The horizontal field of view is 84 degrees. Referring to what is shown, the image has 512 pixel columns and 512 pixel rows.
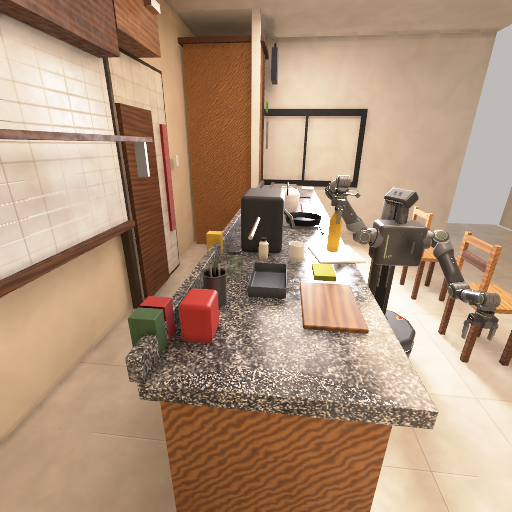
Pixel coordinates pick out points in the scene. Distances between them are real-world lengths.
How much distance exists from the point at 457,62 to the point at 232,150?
349.1 centimetres

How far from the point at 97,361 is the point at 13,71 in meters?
1.82

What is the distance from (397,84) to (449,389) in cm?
428.9

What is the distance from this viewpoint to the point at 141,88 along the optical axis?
2.58 metres

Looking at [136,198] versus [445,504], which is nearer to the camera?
[445,504]

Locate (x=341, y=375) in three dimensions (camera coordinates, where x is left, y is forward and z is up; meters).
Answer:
(-0.236, 0.787, -0.330)

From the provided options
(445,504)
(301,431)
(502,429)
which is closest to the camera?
(301,431)

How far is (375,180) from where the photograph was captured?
4801 millimetres

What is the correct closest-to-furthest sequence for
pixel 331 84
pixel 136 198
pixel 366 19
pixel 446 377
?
pixel 446 377
pixel 136 198
pixel 366 19
pixel 331 84

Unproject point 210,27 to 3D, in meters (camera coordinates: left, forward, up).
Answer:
(0.623, 3.898, 3.129)

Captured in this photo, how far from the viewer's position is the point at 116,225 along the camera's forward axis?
222.8cm

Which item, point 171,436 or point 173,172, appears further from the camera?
point 173,172

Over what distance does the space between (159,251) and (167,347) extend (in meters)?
2.29

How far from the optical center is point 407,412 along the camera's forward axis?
0.69 m

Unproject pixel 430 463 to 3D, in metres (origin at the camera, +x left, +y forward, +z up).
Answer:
(-0.894, 1.459, -1.063)

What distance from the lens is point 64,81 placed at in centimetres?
164.9

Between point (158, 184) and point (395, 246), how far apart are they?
7.525 ft

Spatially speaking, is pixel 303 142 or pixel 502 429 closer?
pixel 502 429

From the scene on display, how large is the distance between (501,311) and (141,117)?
125.78 inches

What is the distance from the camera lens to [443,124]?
14.445ft

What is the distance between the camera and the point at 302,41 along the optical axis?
4.21 metres

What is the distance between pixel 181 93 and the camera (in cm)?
380.4

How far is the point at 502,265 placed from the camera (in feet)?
12.86
